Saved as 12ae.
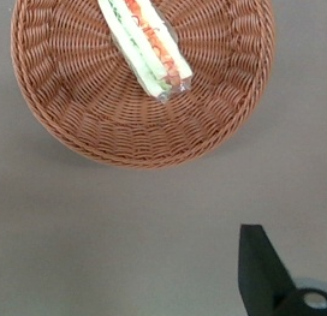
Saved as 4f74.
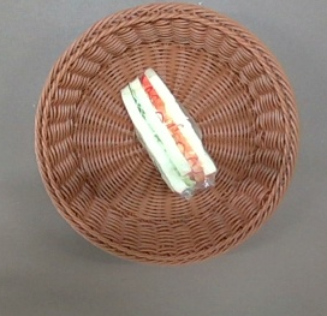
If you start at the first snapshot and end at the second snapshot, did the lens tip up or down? Up
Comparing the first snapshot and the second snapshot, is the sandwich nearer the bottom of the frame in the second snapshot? Yes
